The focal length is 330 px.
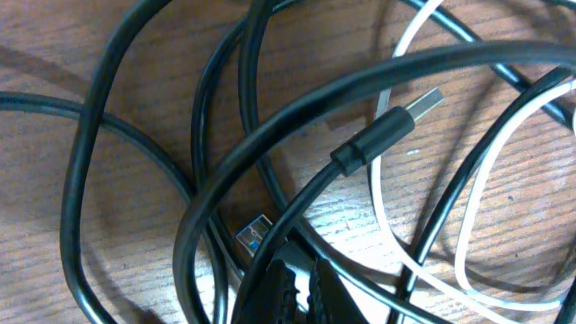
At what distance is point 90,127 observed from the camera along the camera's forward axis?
0.09 metres

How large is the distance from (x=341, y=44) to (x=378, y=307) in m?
0.10

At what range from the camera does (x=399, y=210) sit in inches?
4.46

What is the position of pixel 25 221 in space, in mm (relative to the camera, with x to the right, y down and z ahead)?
(-78, 18, 99)

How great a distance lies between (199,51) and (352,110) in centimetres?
4.9

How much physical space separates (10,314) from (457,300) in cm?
15.6

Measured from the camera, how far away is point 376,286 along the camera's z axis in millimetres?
115

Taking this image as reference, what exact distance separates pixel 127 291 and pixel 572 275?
17.3 centimetres

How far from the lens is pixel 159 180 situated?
0.10 metres

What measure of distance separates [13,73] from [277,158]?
7.6cm

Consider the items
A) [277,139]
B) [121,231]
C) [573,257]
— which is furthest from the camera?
[573,257]

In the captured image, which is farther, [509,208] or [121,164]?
[509,208]

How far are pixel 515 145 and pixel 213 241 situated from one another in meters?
0.11

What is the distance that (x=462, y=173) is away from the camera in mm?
106

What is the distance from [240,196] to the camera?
0.10 m

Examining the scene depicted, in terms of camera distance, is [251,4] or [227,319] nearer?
[251,4]

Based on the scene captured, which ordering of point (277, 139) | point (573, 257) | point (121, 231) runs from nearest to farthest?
point (277, 139)
point (121, 231)
point (573, 257)

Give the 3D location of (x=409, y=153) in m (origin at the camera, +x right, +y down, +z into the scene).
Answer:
(0.041, -0.003, 0.109)

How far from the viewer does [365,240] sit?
114 mm

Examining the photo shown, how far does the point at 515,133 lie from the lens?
0.369ft

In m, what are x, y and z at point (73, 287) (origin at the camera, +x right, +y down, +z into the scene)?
(-0.065, 0.038, 0.101)

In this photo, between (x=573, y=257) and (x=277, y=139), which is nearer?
(x=277, y=139)

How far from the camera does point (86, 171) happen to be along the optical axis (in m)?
0.10
